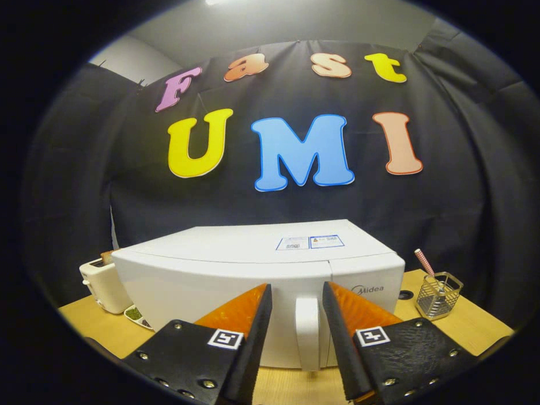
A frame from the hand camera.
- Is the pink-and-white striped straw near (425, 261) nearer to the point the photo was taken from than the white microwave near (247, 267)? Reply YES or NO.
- NO
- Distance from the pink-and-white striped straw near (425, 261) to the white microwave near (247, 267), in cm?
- 37.2 centimeters
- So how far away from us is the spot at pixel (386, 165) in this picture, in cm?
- 53.8 centimeters
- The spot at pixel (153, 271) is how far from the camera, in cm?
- 18.5 centimeters
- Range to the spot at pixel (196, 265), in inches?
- 7.2 inches
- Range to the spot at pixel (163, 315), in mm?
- 185 millimeters
